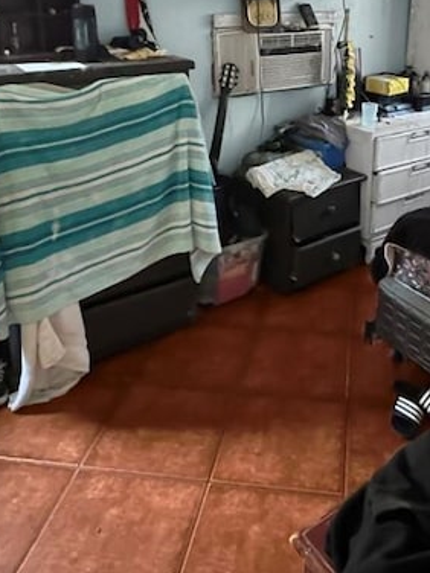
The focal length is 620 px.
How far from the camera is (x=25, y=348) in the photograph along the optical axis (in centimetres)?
238

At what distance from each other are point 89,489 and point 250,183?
156 cm

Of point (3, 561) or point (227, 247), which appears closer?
point (3, 561)

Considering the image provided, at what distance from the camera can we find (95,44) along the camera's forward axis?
240 cm

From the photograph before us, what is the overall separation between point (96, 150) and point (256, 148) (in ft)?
4.02

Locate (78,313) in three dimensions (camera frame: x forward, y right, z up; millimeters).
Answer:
(2471, -502, -89)

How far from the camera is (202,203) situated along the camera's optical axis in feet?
8.41

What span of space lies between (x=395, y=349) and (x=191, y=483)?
0.92m

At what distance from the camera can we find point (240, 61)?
3.01 meters

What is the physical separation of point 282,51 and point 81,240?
4.98 feet

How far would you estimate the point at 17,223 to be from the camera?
7.18ft

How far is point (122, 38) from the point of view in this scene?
2592 millimetres

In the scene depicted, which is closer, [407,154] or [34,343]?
[34,343]

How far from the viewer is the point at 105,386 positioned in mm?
2548

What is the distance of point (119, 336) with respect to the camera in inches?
105

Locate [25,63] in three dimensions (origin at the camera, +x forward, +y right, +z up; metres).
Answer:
(2.29, -0.68, 0.82)

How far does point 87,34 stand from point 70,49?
0.37 feet

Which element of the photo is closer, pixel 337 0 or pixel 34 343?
pixel 34 343

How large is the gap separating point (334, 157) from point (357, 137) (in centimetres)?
17

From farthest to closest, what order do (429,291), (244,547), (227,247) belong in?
(227,247) → (429,291) → (244,547)

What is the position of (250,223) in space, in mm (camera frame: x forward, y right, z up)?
(3055, 186, 320)

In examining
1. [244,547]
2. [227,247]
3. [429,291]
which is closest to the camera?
[244,547]

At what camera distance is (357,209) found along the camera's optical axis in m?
3.16
